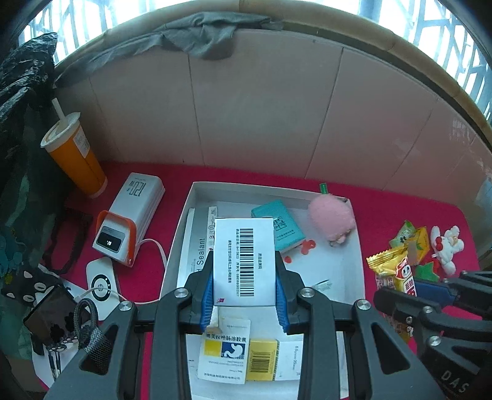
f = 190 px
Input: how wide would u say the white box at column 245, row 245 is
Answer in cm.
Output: Probably around 3.1 centimeters.
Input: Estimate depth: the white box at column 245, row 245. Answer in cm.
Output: Approximately 9.6 centimeters.
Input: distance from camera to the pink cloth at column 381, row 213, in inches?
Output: About 12.2 inches from the camera.
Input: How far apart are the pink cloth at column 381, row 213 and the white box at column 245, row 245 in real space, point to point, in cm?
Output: About 35.0 centimeters apart.
